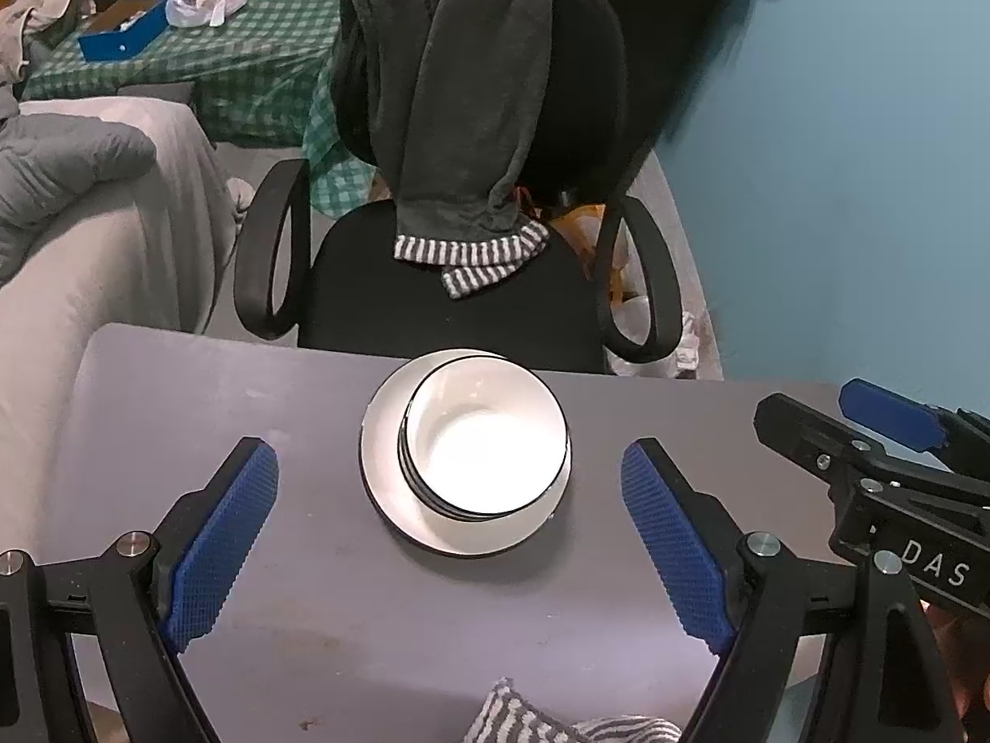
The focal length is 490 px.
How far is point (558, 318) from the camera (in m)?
0.78
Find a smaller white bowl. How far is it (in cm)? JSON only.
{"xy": [483, 431], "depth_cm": 32.3}
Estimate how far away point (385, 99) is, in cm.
66.9
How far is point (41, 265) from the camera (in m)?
0.69
